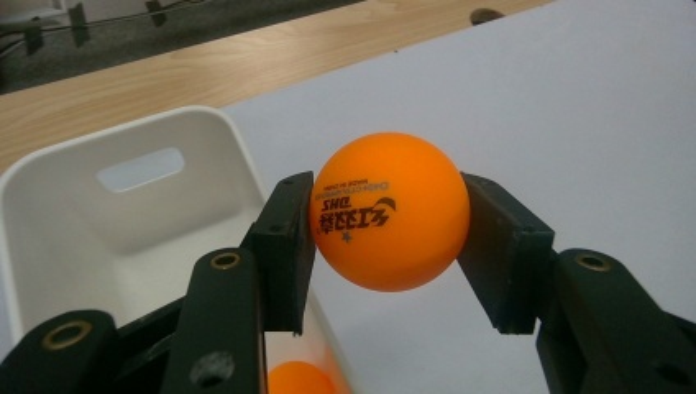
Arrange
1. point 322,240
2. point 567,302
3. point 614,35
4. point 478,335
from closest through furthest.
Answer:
point 567,302
point 322,240
point 478,335
point 614,35

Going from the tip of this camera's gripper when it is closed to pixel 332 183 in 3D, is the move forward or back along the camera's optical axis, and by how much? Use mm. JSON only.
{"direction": "back", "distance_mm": 26}

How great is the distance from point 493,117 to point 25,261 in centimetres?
32.8

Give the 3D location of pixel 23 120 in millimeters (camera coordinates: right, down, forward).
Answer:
(-269, -63, 294)

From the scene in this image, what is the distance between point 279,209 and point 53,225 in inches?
5.93

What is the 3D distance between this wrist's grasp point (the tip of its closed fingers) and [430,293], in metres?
0.15

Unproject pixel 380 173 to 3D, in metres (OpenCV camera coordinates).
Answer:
(0.008, -0.005, 0.083)

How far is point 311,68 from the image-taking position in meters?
0.35

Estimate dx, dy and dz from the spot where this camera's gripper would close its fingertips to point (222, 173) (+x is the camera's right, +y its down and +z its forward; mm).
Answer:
(-85, -21, 101)

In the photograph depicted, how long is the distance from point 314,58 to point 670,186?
13.40 inches

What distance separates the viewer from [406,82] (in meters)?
0.33

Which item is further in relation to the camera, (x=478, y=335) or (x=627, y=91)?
(x=627, y=91)

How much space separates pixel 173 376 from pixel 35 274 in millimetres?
141

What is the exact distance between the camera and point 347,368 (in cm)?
12.6

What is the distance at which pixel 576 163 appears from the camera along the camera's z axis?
302mm

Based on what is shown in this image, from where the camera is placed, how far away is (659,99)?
347 mm

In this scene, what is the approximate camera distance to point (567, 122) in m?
0.32

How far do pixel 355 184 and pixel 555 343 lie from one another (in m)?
0.05

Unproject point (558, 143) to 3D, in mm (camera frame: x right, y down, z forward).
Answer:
(187, -46, 310)

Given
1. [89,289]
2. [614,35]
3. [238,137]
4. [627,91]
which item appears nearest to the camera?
[238,137]

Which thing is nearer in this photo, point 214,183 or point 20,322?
point 20,322

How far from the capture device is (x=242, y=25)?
52.61 inches

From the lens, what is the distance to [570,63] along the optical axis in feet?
1.19

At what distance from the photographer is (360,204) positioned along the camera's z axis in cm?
8.1

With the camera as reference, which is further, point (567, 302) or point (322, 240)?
point (322, 240)

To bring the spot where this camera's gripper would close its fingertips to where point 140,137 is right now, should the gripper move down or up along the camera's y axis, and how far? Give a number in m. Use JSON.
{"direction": "up", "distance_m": 0.035}

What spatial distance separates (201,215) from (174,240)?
25mm
